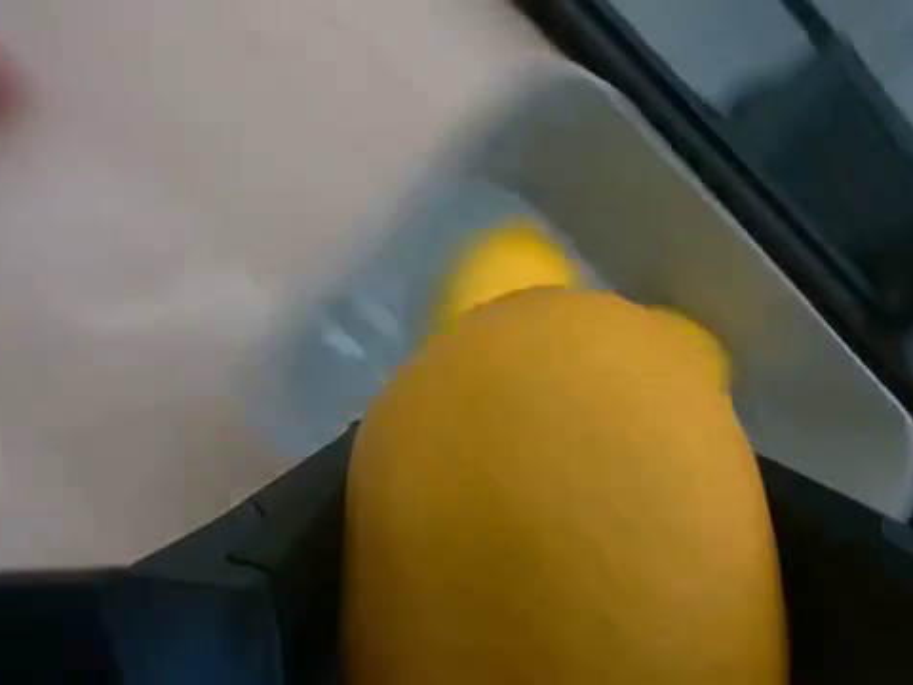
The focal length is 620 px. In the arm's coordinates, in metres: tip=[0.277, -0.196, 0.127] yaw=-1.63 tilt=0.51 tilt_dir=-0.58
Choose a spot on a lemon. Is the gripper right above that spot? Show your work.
Lemon: at (560, 484)
Where the gripper would land: (553, 450)
Error right in the picture ≈ -0.015 m
Error up in the picture ≈ 0.001 m
Picture right, in the arm's axes = (cos(yaw), sin(yaw)) = (cos(-1.63), sin(-1.63)) = (-0.059, -0.998)
Picture up, in the arm's axes = (-sin(yaw), cos(yaw)) = (0.998, -0.059)
Move = error right × picture right + error up × picture up = -0.015 × (-0.059, -0.998) + 0.001 × (0.998, -0.059) = (0.002, 0.015) m
Target = tip + move = (0.277, -0.196) + (0.002, 0.015) = (0.279, -0.181) m
Length of the move = √(0.002² + 0.015²) = 0.015 m
Lined up (within 0.02 m)? 0.015 < 0.02, so yes
